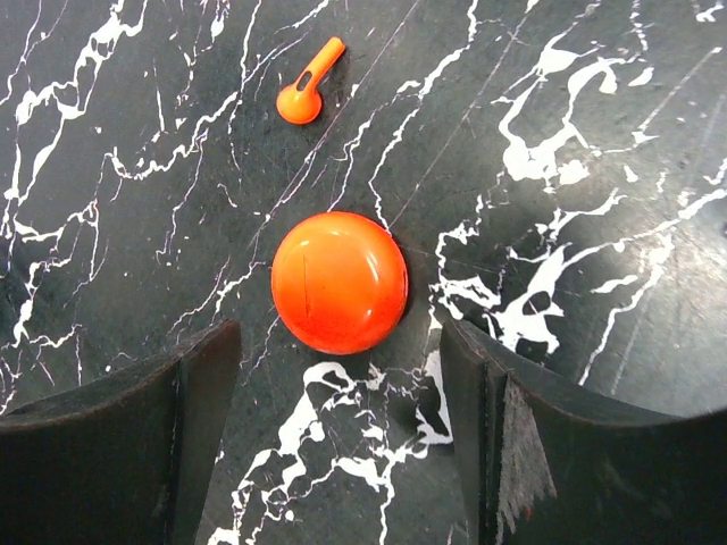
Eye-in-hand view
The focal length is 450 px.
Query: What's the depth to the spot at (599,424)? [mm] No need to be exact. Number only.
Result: 55
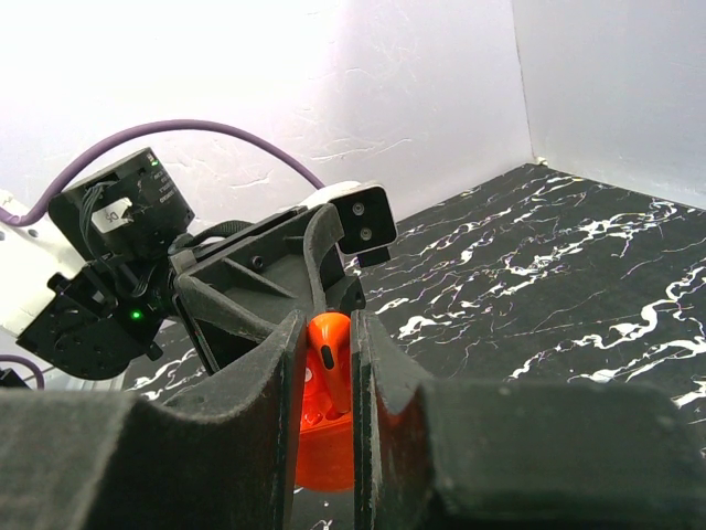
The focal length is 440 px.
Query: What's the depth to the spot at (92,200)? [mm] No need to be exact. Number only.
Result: 245
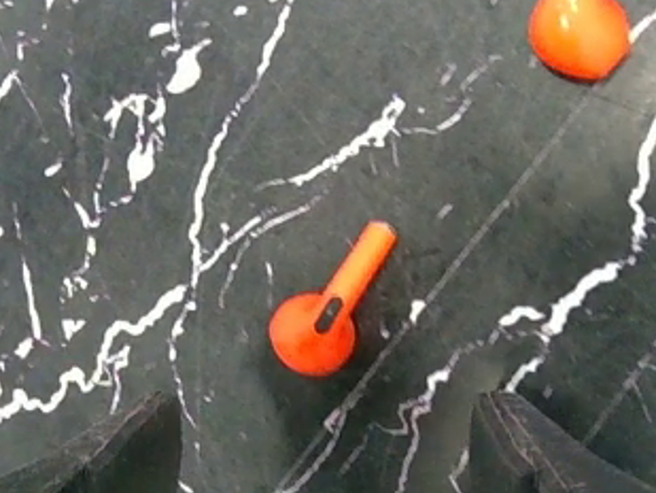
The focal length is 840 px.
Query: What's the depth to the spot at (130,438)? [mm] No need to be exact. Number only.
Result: 114
